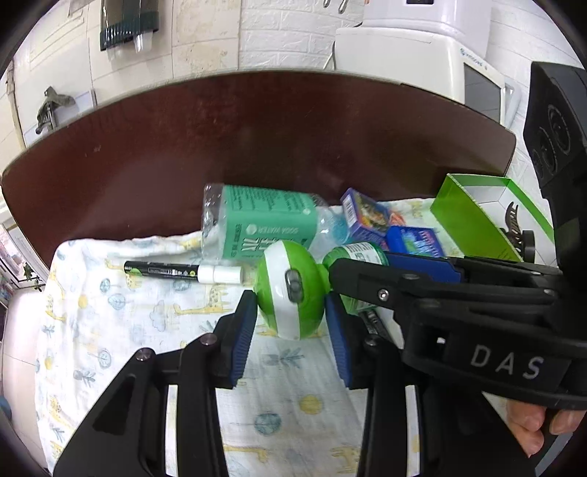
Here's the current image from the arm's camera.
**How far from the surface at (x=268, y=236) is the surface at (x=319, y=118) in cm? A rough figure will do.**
11 cm

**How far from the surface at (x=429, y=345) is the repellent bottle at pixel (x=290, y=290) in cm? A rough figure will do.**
6 cm

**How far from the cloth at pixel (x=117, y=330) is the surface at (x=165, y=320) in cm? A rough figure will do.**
6 cm

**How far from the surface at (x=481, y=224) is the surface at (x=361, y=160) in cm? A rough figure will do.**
17 cm

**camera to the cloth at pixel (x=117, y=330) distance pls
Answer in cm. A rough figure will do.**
15 cm

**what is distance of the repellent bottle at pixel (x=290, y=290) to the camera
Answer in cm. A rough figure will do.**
10 cm

